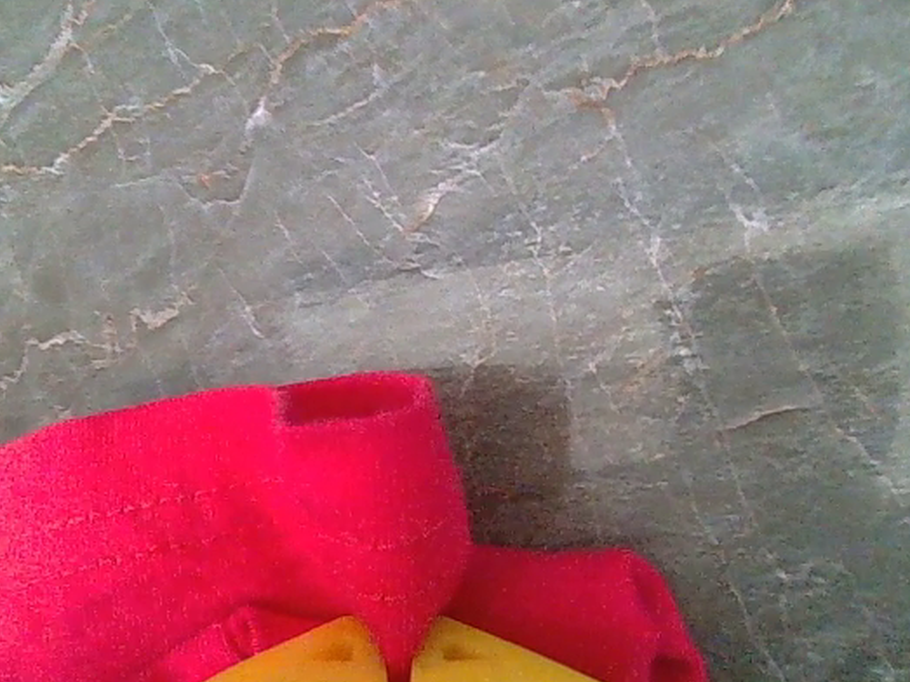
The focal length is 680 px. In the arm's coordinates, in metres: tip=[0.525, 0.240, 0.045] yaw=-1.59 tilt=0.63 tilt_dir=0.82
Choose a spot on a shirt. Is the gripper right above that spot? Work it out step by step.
Shirt: at (188, 522)
Going straight down, the gripper lands at: (461, 605)
Offset right in the picture: about -0.026 m
Offset up in the picture: about 0.017 m
Picture right, in the arm's axes = (cos(yaw), sin(yaw)) = (cos(-1.59), sin(-1.59)) = (-0.019, -1.000)
Picture up, in the arm's axes = (-sin(yaw), cos(yaw)) = (1.000, -0.019)
Move = offset right * picture right + offset up * picture up = -0.026 * (-0.019, -1.000) + 0.017 * (1.000, -0.019) = (0.017, 0.026) m
Goal = tip + move = (0.525, 0.240) + (0.017, 0.026) = (0.542, 0.266) m
Distance to move = sqrt(0.017^2 + 0.026^2) = 0.031 m
Lined up (within 0.02 m)? 0.031 >= 0.02, so no
